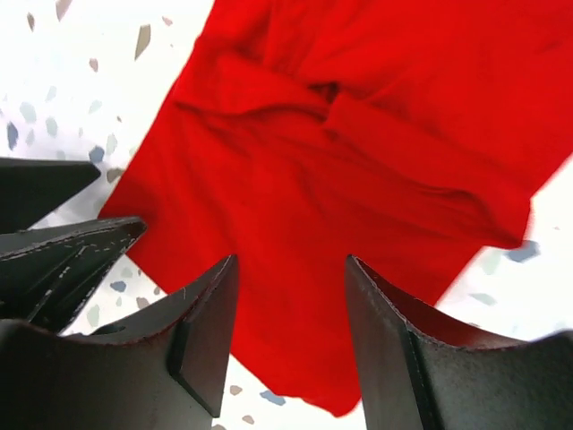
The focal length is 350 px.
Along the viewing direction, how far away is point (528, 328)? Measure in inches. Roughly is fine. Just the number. 8
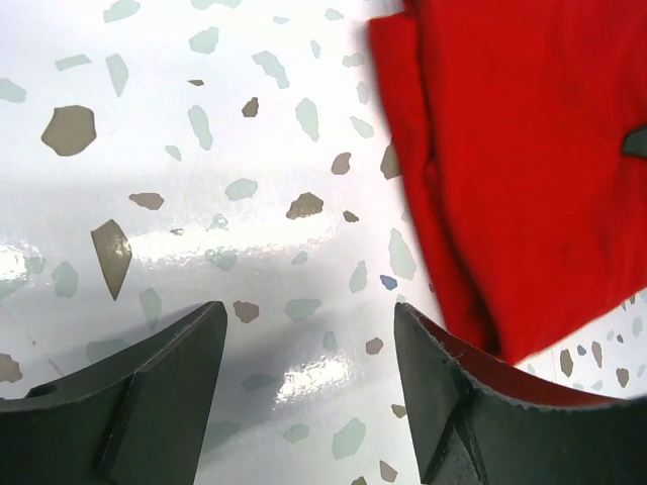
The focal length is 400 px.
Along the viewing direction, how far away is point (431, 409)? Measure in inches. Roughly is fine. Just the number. 4
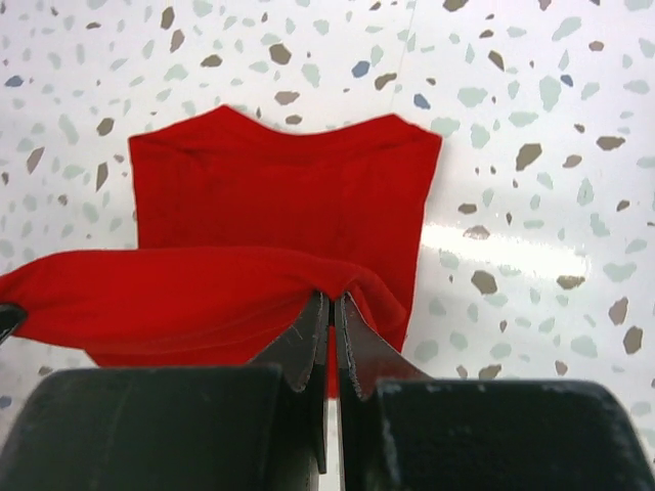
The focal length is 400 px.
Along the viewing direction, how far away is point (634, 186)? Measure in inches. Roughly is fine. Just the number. 12
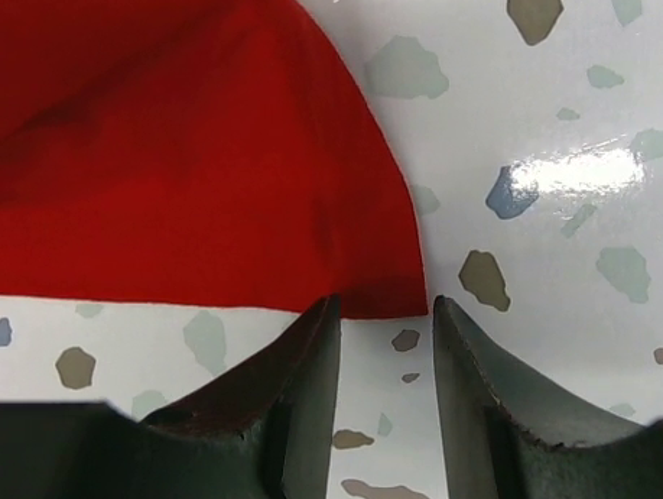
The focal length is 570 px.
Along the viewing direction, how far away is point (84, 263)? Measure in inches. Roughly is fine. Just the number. 7
